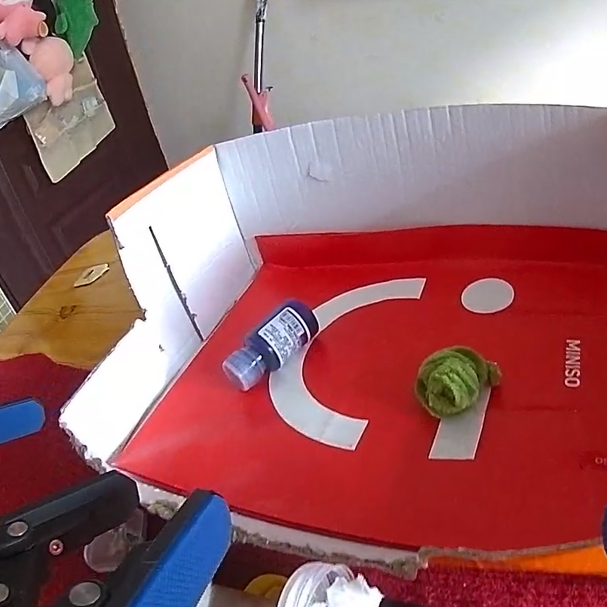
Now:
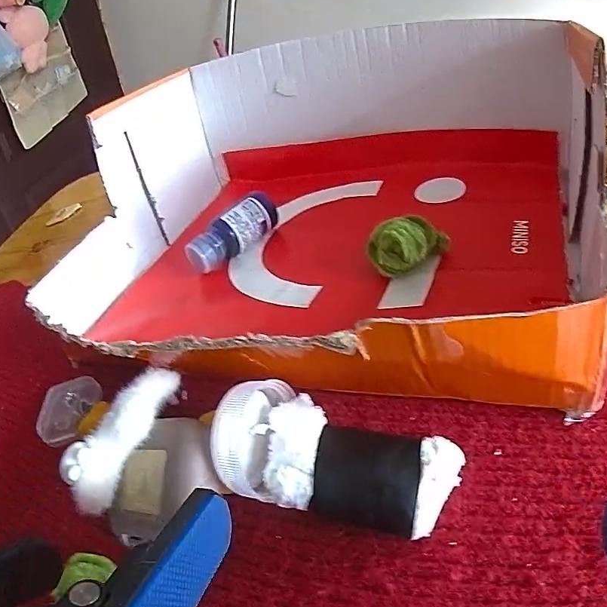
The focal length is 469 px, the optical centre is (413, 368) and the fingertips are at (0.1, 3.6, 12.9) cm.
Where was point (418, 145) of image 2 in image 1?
[463, 239]
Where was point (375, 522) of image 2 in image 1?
out of view
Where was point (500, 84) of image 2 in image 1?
[550, 176]
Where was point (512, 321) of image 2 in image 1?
[573, 549]
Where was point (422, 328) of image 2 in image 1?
[483, 559]
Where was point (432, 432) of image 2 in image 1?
[484, 604]
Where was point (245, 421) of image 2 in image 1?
[303, 603]
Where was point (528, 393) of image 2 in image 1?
[576, 569]
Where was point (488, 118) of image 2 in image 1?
[537, 213]
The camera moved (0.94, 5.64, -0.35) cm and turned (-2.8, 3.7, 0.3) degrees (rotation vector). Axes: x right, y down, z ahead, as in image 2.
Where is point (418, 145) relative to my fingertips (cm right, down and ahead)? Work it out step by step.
In image 1: (463, 239)
Lens distortion: too large to triangulate
Estimated depth: about 30.1 cm
Right of the camera: about 0.3 cm
Down from the camera: about -15.6 cm
Offset = (right, down, depth) - fingertips = (0.3, -15.6, 30.1) - (0.1, 3.6, 12.9) = (0.2, -19.2, 17.2) cm
Would the fingertips close on that exact spot? no
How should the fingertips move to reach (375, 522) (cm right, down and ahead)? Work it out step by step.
In image 1: out of view, so can't triangulate
Estimated depth: about 13.8 cm
Right of the camera: about -1.1 cm
Down from the camera: about 4.7 cm
Offset = (right, down, depth) - fingertips = (-1.1, 4.7, 13.8) - (0.1, 3.6, 12.9) = (-1.2, 1.1, 0.9) cm
Would the fingertips close on that exact spot? maybe
